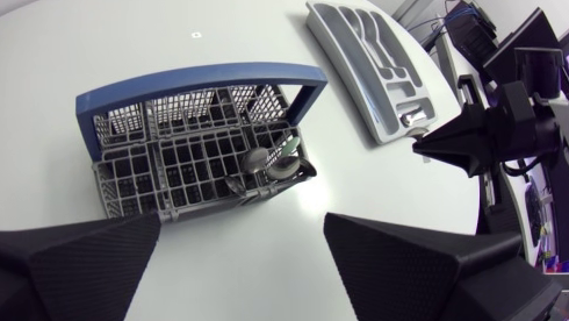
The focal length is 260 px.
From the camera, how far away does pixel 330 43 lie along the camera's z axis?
0.527 metres

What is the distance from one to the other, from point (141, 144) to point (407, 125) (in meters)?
0.576

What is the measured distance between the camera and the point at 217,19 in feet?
1.568

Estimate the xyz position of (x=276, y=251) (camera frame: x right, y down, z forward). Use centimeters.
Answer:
(-0.8, 13.3, 36.8)

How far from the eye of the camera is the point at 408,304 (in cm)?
5.8

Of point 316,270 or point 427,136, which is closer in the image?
point 427,136

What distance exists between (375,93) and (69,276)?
601 mm

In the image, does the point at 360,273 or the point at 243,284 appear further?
the point at 243,284

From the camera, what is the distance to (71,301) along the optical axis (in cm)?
4.1

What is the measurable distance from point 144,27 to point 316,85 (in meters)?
0.388

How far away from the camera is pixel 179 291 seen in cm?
29.6

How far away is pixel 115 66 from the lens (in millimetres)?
357

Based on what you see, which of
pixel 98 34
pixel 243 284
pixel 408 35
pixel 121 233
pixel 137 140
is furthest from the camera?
pixel 408 35

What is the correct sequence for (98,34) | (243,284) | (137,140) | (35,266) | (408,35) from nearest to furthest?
1. (35,266)
2. (137,140)
3. (243,284)
4. (98,34)
5. (408,35)

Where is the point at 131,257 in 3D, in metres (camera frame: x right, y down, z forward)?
(-0.051, 0.034, 0.075)

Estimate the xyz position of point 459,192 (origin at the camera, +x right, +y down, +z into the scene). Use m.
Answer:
(0.493, 0.090, 0.615)

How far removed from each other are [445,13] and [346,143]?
1.461m

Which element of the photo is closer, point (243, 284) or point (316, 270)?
point (243, 284)

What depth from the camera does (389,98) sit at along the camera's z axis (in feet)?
1.750

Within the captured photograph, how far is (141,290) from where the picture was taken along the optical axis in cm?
27.4

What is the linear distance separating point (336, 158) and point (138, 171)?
33.7 centimetres

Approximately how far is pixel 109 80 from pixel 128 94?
28.5 centimetres

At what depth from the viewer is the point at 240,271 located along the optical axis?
0.338m
